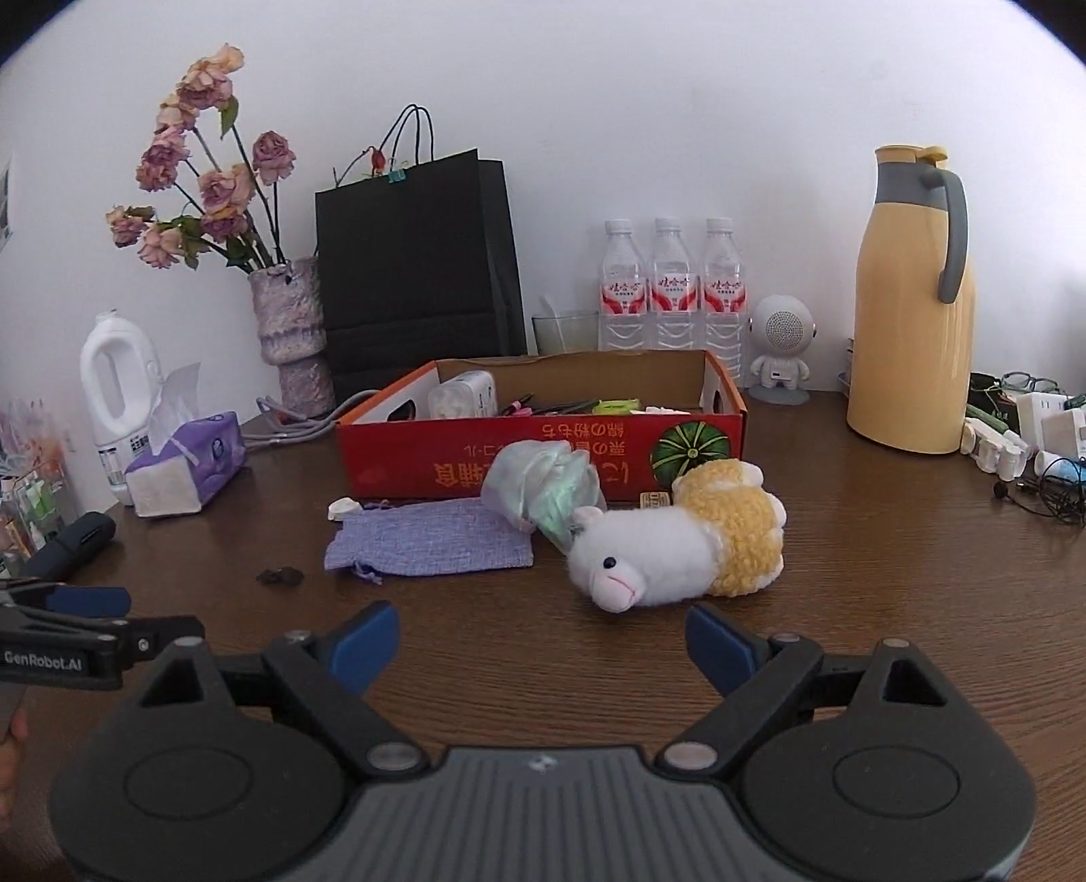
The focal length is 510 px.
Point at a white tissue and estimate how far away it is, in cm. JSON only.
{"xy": [175, 408], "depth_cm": 46.1}
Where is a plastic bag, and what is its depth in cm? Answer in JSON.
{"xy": [537, 482], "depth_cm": 31.7}
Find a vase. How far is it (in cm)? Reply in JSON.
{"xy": [288, 311], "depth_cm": 62.6}
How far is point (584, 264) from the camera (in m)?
0.63
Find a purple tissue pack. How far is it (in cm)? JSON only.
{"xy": [178, 479], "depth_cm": 42.0}
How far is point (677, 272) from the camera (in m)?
0.56
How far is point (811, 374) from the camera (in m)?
0.62
